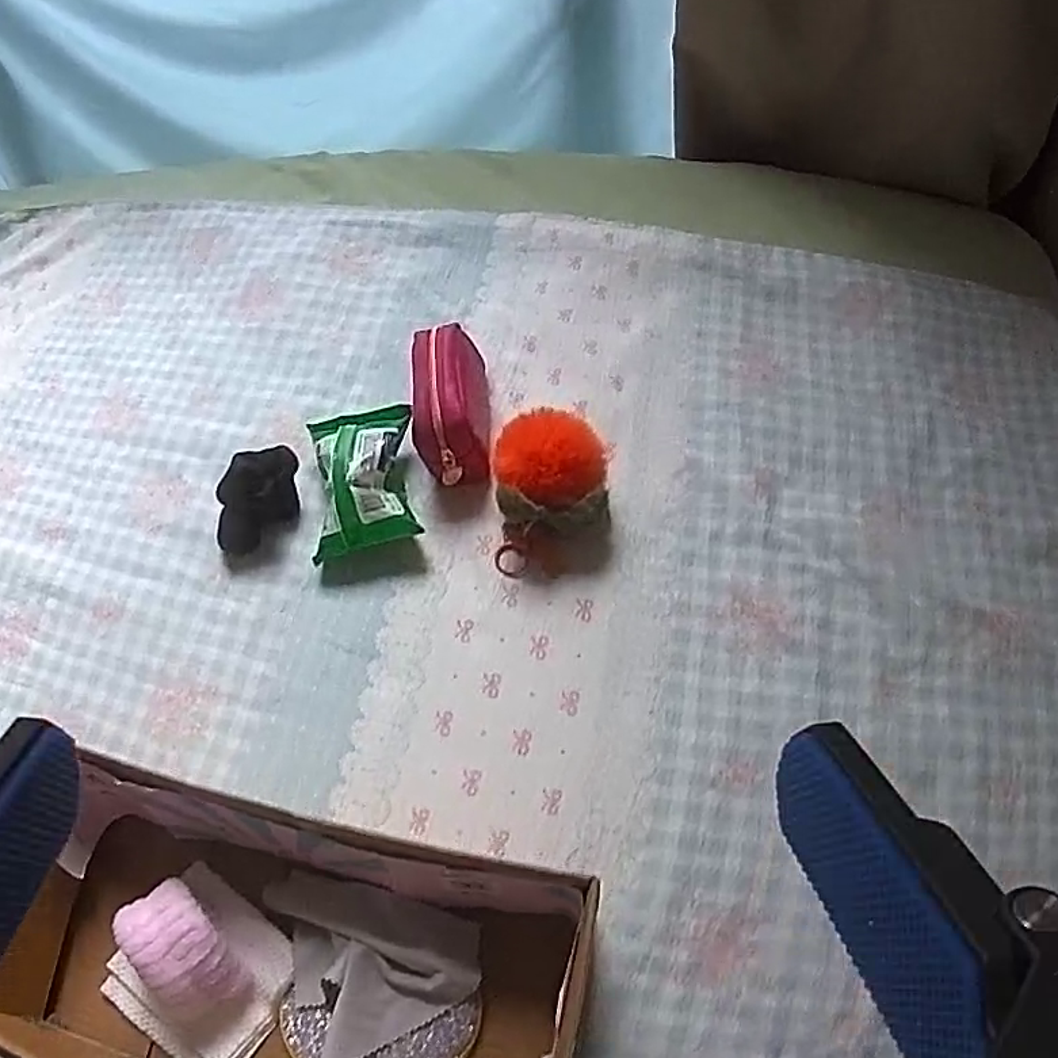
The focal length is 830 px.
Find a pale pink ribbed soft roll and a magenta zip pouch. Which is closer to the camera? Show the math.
Pale pink ribbed soft roll: at (183, 958), depth ~ 37.3 cm
Magenta zip pouch: at (446, 359), depth ~ 55.9 cm
Comparison: 37.3 < 55.9
Closer to the camera: pale pink ribbed soft roll
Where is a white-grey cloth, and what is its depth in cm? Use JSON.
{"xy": [401, 958], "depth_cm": 37.5}
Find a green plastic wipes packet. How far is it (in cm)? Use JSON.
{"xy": [355, 451], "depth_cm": 56.2}
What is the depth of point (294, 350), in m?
0.682
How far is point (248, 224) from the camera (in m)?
0.788
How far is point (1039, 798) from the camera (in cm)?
36.6
